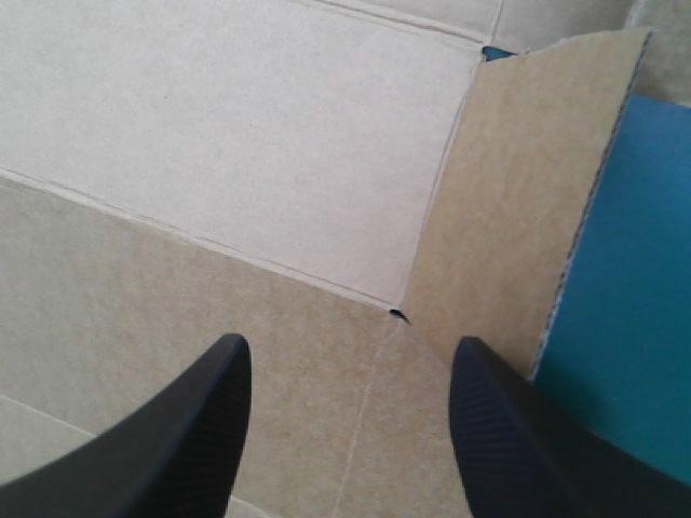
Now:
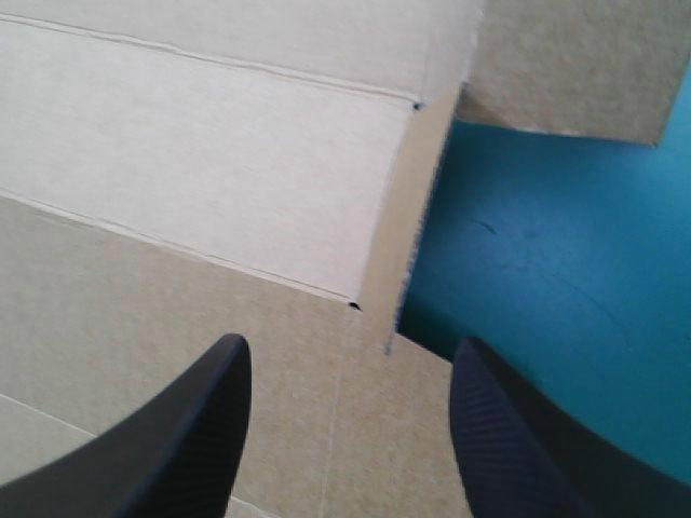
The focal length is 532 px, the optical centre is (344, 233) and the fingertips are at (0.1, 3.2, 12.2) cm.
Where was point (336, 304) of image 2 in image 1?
[372, 310]
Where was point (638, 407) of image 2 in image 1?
out of view
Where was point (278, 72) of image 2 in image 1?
out of view
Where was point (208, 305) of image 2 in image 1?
[202, 297]
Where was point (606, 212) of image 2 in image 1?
out of view
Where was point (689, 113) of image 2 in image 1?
out of view
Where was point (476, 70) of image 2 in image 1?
[650, 10]
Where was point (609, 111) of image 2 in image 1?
out of view
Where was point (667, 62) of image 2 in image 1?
out of view
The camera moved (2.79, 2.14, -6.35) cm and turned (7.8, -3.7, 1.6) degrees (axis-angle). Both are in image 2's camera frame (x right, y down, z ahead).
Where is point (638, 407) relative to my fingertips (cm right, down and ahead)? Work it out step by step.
Match in image 1: out of view, so can't triangulate
Depth ≈ 24.5 cm
Right of the camera ≈ 13.4 cm
Down from the camera ≈ 7.9 cm
From the fingertips = (right, down, depth) − fingertips = (13.4, 7.9, 24.5) − (0.1, 3.2, 12.2) = (13.3, 4.7, 12.3) cm
Between the fingers? no
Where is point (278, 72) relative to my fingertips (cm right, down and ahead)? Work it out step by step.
Match in image 1: out of view, so can't triangulate
Depth ≈ 27.1 cm
Right of the camera = (x − centre x) × depth / focal length = (278 − 344) × 27.1 / 532 = -3.4 cm
Down from the camera = (y − centre y) × depth / focal length = (72 − 233) × 27.1 / 532 = -8.2 cm
From the fingertips = (right, down, depth) − fingertips = (-3.4, -8.2, 27.1) − (0.1, 3.2, 12.2) = (-3.5, -11.4, 14.9) cm
Between the fingers? no
